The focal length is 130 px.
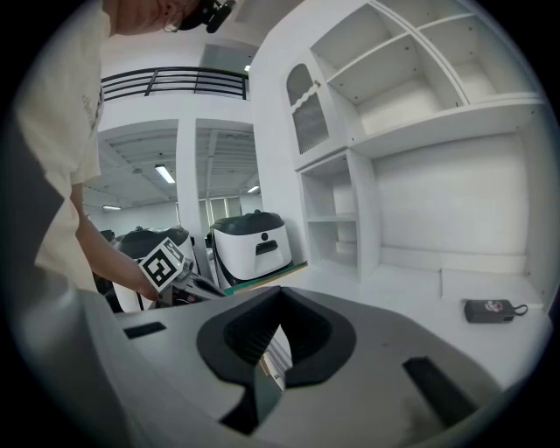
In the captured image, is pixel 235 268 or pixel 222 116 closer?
pixel 235 268

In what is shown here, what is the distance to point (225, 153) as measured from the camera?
110.26 inches

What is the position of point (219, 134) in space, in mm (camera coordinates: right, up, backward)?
(-1110, 1542, -2026)

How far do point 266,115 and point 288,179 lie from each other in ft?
2.952

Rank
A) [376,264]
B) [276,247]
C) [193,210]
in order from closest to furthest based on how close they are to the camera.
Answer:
[376,264] < [276,247] < [193,210]

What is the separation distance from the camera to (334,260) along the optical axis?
0.683 metres

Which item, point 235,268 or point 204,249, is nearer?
point 235,268

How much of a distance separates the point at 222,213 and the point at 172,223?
2096 mm

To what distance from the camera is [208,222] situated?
4.592 meters

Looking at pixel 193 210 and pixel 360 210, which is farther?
pixel 193 210

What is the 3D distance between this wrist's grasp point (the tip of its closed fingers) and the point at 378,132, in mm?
488

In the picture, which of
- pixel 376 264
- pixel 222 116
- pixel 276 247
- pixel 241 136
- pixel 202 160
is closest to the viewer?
pixel 376 264

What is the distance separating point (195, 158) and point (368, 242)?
1.771 metres

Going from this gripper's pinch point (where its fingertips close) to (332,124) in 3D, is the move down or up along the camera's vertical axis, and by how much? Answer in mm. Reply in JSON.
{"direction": "up", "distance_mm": 413}

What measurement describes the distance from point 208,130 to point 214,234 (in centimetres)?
202.7

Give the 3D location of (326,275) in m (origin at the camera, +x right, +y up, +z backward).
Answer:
(0.212, -0.257, -0.555)

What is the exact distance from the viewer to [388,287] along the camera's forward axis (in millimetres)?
364

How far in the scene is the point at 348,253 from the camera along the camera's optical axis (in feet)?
2.367

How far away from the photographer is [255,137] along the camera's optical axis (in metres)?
1.637

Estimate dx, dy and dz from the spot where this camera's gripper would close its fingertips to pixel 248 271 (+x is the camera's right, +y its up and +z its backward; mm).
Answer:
(-198, -284, -688)

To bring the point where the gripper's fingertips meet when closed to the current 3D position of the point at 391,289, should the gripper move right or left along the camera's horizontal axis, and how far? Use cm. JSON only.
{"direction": "right", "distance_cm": 39.9}

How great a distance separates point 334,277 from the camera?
519mm

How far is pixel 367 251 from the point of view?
0.461 meters

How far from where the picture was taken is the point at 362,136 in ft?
1.614

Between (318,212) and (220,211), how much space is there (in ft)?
15.559

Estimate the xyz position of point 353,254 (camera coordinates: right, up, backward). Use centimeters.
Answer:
(42.6, -20.4, -69.0)

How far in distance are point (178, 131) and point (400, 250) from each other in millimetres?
2234
